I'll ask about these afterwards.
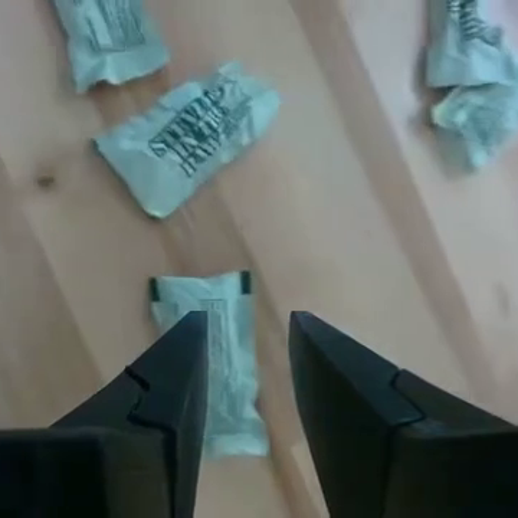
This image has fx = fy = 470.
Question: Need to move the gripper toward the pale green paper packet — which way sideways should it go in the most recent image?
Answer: left

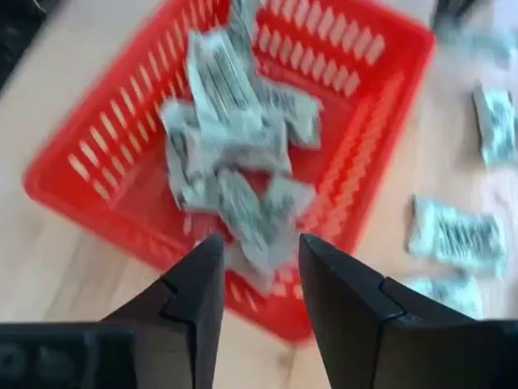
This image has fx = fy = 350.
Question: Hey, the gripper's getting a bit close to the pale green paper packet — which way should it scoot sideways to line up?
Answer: right

